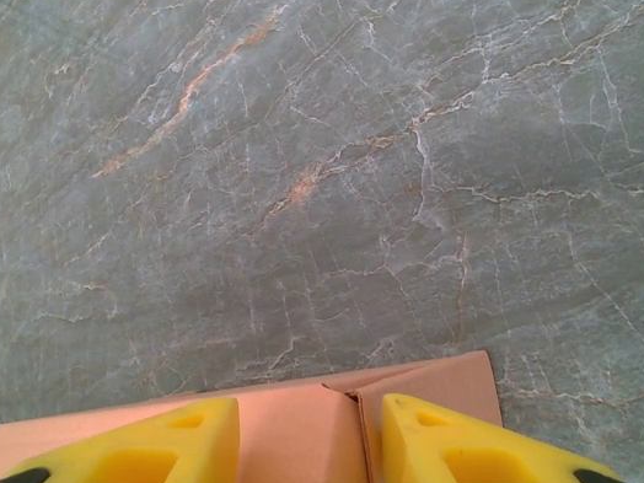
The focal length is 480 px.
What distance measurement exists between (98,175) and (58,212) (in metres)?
0.054

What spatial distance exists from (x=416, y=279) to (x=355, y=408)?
10.7 centimetres

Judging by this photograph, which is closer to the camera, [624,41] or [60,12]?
[624,41]

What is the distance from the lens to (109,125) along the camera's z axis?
0.335 metres

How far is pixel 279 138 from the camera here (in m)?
0.248

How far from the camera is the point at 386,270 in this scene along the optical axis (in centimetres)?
20.5

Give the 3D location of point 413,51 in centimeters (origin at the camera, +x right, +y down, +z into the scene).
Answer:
(4.1, -8.5, 21.3)

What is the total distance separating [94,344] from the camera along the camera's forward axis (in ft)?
1.016

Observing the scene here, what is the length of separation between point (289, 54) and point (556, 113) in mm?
138

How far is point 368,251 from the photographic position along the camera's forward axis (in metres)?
0.211

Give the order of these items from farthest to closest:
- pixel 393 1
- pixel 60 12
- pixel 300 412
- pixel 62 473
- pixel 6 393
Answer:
pixel 60 12 > pixel 6 393 > pixel 393 1 > pixel 300 412 > pixel 62 473

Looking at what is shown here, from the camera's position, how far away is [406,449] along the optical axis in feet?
0.230

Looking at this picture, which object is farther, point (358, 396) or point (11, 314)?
point (11, 314)

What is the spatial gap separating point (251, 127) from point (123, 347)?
0.156 meters

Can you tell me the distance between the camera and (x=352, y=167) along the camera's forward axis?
0.727 feet

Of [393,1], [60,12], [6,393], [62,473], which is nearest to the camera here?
[62,473]

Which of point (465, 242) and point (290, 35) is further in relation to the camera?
point (290, 35)

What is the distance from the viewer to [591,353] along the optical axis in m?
0.161

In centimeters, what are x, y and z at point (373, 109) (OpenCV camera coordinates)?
(2.3, -6.0, 22.0)

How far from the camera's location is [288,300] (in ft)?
0.755

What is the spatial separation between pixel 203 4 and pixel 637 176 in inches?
10.23

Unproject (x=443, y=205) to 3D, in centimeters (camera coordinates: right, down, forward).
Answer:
(4.9, -1.4, 19.6)

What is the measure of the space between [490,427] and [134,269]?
264 mm
